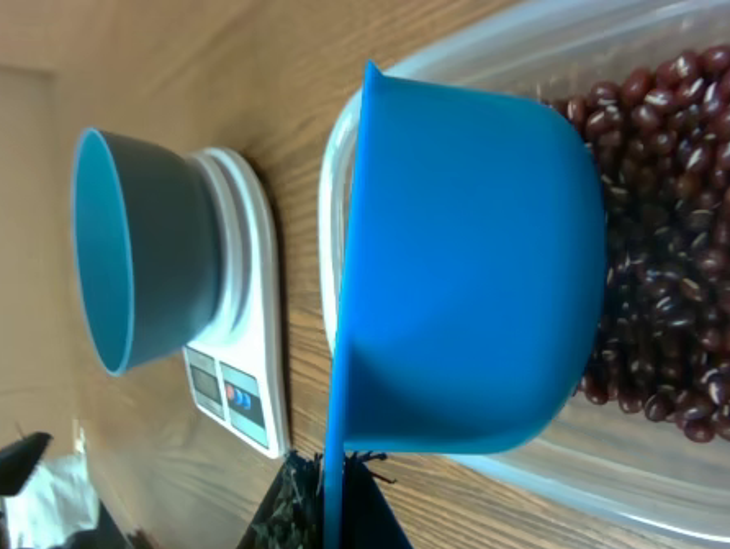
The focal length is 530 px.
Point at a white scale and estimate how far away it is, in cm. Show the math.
Location: (234, 371)
Edges: (221, 150), (238, 435)
Size in the image = sqrt((238 - 221)^2 + (435 - 150)^2) = 286 px
Actual size ≈ 21.5 cm
Distance = focal length * actual size / size in the image = 530 * 21.5 / 286 = 39.8 cm
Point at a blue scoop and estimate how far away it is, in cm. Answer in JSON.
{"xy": [470, 297], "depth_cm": 9.2}
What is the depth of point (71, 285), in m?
1.059
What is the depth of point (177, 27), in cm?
49.0
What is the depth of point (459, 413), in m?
0.095
